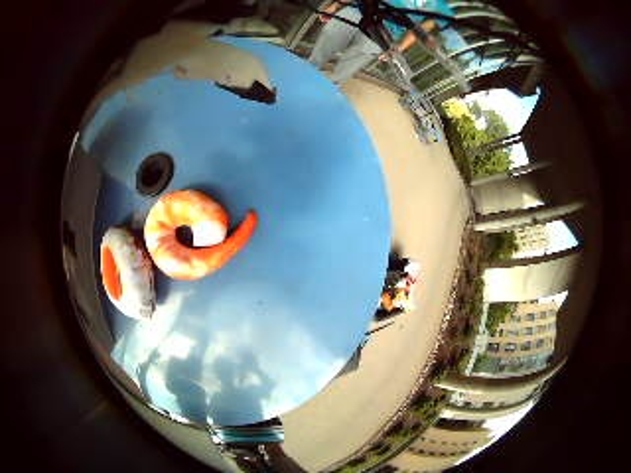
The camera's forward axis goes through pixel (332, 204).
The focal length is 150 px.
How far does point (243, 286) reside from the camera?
0.627 feet

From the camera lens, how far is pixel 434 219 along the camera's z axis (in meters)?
2.672

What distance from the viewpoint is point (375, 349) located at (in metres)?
1.328

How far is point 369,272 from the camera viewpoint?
34.2cm

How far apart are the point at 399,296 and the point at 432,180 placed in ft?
9.918

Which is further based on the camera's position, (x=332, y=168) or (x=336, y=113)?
(x=336, y=113)

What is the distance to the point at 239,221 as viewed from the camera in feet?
0.664

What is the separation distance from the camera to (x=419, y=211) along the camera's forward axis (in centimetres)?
222.7

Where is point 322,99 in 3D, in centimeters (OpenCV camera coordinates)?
(-2.0, -32.6, 33.6)

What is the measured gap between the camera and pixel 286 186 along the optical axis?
0.254 meters

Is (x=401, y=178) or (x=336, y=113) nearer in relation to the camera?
(x=336, y=113)

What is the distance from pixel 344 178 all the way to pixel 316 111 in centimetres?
18.7

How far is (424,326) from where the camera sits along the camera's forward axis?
2.119m

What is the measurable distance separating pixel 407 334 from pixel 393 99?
187.40 inches

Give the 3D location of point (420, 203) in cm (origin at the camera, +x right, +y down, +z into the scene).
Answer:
(159.0, -25.3, 232.5)

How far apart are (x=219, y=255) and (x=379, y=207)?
0.374m

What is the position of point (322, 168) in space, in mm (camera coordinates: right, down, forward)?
(-15, -105, 304)

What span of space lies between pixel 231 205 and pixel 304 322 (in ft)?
0.767

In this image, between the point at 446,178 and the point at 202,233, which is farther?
the point at 446,178

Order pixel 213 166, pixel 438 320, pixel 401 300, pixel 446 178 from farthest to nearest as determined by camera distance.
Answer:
pixel 446 178 > pixel 438 320 > pixel 401 300 > pixel 213 166

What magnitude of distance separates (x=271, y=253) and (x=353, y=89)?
8.835ft

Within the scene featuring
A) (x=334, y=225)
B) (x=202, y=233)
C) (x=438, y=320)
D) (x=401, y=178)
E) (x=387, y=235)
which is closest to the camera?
(x=202, y=233)

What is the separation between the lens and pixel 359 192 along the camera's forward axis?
35.9 centimetres
